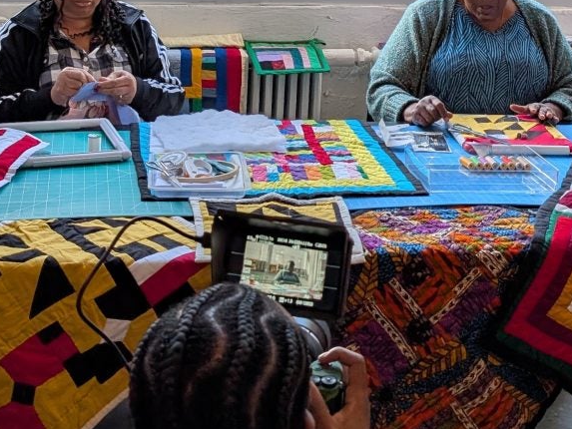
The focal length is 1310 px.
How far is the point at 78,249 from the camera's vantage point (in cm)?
248

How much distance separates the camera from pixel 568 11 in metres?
5.20

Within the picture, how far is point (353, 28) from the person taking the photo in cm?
509

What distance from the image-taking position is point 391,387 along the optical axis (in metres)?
2.60

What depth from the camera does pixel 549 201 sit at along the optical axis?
2823 millimetres

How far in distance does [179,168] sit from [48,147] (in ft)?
1.32

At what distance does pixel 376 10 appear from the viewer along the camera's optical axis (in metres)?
5.09

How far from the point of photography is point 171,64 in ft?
15.4

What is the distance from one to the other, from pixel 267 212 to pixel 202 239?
0.61ft

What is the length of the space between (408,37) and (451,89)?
22cm

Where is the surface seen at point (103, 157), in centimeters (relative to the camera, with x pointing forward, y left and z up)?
(306, 42, 13)

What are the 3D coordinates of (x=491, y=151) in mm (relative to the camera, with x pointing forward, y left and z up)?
(3280, -519, 160)

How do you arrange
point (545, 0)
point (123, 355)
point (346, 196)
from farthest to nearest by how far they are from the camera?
point (545, 0), point (346, 196), point (123, 355)

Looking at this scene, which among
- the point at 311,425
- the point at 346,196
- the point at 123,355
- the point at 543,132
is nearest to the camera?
the point at 311,425

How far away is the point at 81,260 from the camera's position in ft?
8.00

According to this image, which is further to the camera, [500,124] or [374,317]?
[500,124]

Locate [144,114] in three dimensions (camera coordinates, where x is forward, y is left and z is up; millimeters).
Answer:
(3786, 407, 288)

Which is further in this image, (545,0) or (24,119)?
(545,0)

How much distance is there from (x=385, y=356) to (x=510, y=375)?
0.28 meters

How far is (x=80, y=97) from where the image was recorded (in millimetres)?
3546

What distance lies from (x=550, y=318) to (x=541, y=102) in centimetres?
160

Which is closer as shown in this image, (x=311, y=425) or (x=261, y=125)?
(x=311, y=425)

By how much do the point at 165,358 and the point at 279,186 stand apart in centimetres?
163
